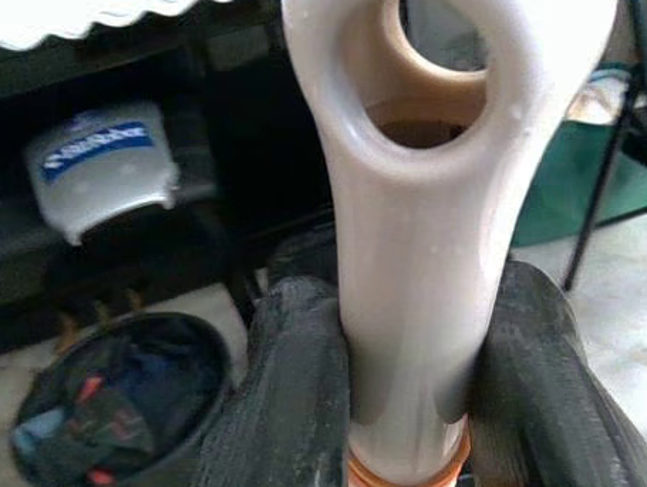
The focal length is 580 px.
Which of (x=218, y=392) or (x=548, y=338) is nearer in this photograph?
(x=548, y=338)

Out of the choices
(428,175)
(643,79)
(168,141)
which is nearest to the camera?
(428,175)

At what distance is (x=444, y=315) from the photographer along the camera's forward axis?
0.235ft

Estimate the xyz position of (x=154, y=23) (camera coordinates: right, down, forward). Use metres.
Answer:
(-0.199, -0.259, 0.710)

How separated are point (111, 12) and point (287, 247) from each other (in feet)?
1.556

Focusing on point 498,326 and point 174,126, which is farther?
point 174,126

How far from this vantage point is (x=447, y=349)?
0.248ft

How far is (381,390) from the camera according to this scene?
84mm

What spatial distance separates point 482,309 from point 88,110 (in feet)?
2.899

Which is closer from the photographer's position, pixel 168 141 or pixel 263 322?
pixel 263 322

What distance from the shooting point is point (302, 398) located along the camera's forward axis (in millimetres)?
65

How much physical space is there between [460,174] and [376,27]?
20mm

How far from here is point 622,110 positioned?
76.3 centimetres

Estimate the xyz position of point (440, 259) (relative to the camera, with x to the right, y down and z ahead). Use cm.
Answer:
(1.4, 0.2, 6.6)

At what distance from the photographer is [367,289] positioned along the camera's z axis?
0.073m

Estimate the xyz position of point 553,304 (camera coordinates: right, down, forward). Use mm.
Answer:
(34, 9, 82)

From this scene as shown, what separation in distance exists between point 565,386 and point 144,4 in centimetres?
73.3

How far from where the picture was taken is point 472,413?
0.287 feet

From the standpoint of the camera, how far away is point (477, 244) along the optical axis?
0.213 ft

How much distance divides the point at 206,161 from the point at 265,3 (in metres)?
0.225

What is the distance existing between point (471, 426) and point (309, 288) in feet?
0.110

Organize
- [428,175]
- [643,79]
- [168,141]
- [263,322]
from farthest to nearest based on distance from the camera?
1. [168,141]
2. [643,79]
3. [263,322]
4. [428,175]

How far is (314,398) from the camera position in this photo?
65 mm
